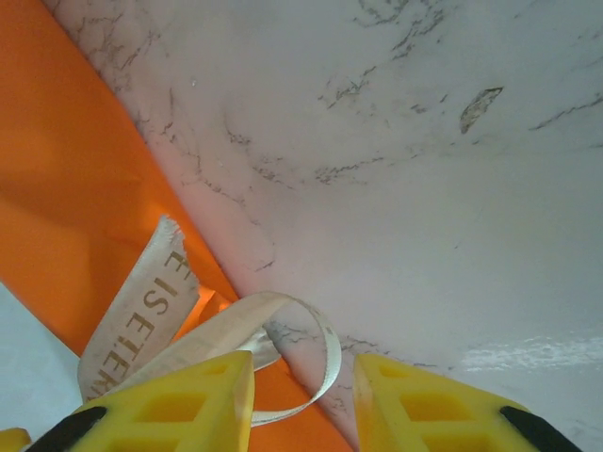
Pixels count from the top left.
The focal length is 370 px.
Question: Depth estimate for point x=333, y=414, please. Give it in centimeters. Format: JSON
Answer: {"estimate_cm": 19.4}

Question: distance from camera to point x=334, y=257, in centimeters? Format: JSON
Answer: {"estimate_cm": 15.5}

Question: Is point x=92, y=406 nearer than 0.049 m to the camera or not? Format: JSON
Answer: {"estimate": false}

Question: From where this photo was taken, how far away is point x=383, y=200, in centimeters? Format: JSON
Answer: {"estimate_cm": 13.0}

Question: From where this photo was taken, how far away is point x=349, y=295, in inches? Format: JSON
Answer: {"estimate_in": 6.2}

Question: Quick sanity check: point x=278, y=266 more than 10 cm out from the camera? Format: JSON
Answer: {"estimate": true}

